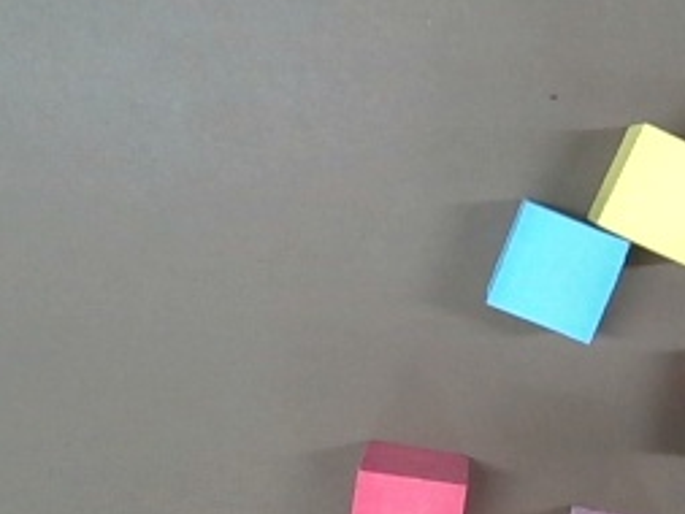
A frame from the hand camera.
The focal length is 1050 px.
Question: Trimming a strip off just one side edge, which side, right or left, would you crop to cut out the yellow block at (670, 193) but keep the blue block at (556, 279)?
Answer: right

Question: With pixel x increasing to the right, is the blue block at (556, 279)'s x-coordinate minus the image centre's x negative or positive?
Answer: positive

Question: If the camera wanted to lean toward the yellow block at (670, 193), which way would it lean, right or left?
Answer: right

